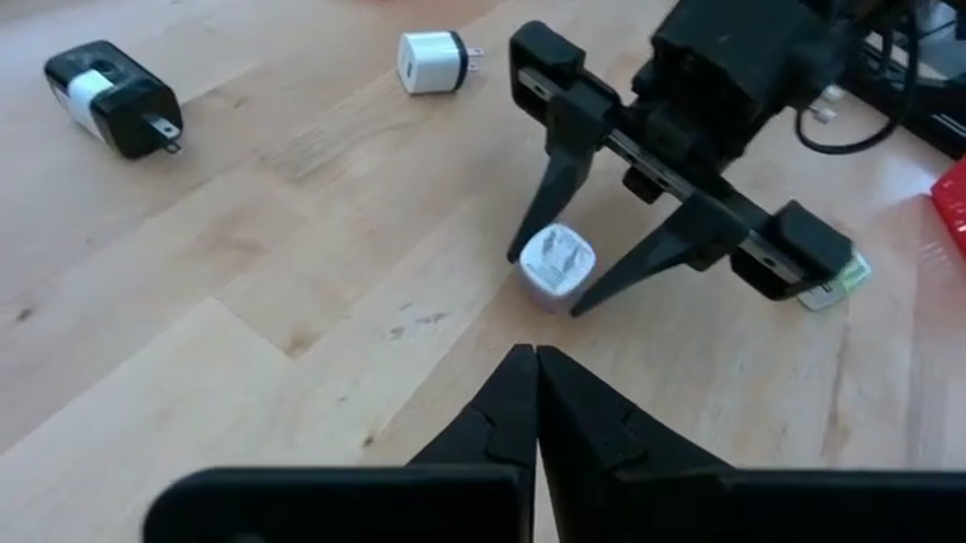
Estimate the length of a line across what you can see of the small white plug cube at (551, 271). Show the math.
Real size ≈ 3.4 cm
Endpoints: (533, 292), (581, 238)
Apparent size = sqrt((581 - 533)^2 + (292 - 238)^2) = 72 px
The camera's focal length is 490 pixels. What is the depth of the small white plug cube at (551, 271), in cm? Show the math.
Depth = focal length * real size / apparent size = 490 * 3.4 / 72 = 23.1 cm
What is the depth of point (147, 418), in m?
0.177
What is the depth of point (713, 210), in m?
0.204
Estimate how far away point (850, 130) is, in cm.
44.0
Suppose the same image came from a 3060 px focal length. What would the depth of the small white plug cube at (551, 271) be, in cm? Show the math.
Depth = focal length * real size / apparent size = 3060 * 3.4 / 72 = 144.5 cm
